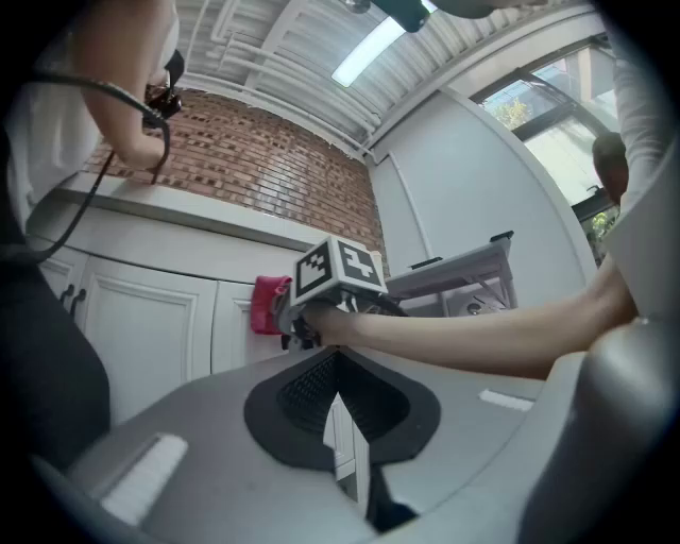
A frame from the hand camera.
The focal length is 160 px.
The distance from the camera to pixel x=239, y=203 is 80cm.
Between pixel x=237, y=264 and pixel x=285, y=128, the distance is 180cm.
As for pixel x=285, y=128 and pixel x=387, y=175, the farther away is pixel x=387, y=175.
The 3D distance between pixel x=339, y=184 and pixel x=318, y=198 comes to 41cm.
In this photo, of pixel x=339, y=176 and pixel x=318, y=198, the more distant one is pixel x=339, y=176.
